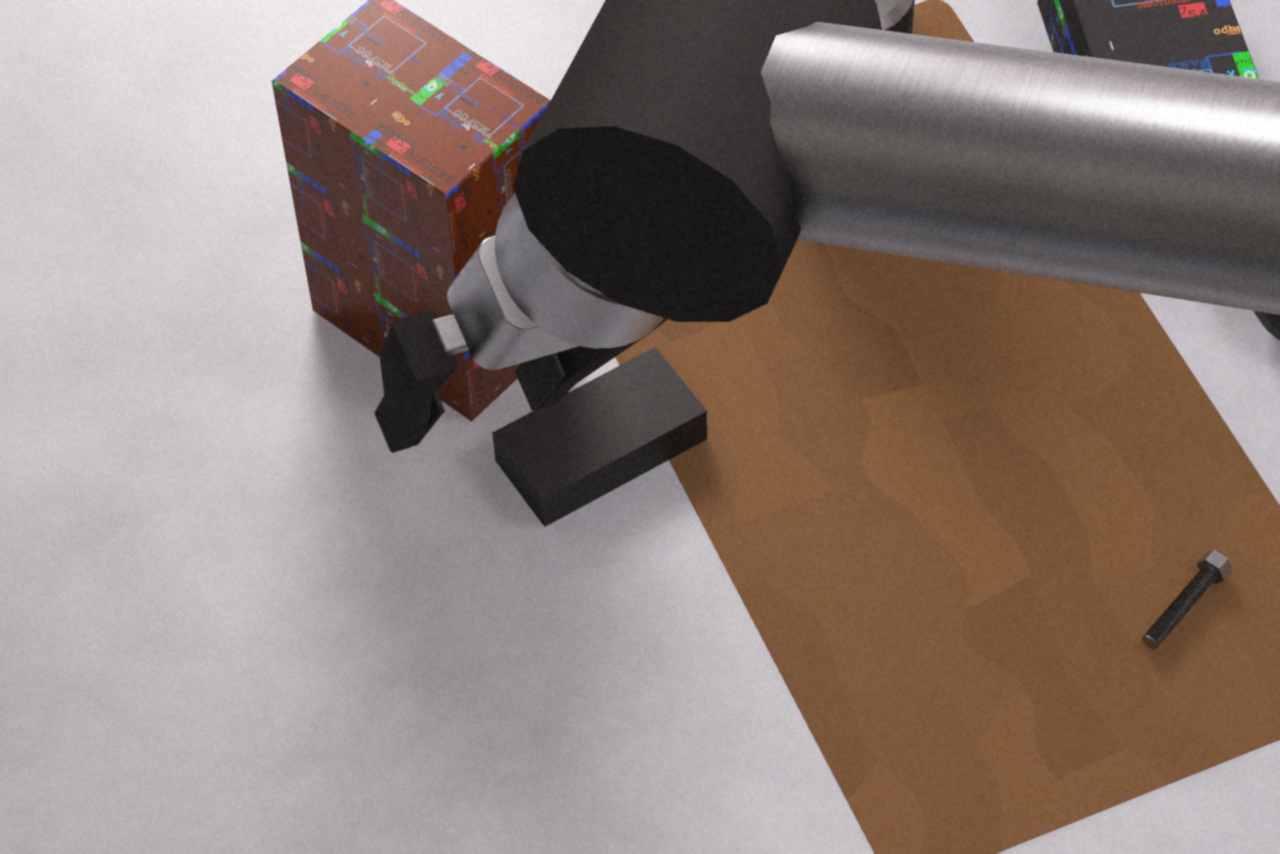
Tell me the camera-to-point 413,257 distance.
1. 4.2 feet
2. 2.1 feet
1
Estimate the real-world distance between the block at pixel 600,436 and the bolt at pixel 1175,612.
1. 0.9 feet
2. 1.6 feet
1
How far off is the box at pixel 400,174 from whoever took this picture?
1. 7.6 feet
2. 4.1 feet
2
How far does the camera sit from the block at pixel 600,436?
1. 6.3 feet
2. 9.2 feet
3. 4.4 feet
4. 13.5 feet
3
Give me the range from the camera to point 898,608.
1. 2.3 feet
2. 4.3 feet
2
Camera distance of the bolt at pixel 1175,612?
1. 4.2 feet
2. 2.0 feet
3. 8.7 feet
1
